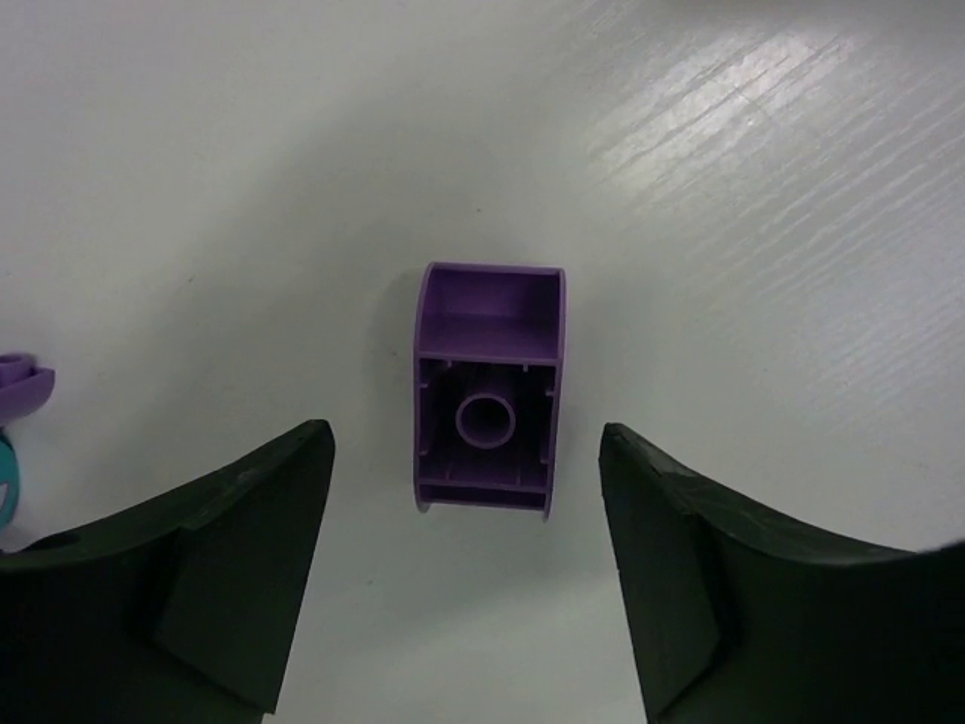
Question: Check whether the purple lego at pixel (490, 331) measures more than 2 in from side to side. Format: JSON
Answer: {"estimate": false}

Question: What's the span of the purple lego at pixel (490, 331) along its longest direction in inches? Format: JSON
Answer: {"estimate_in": 2.2}

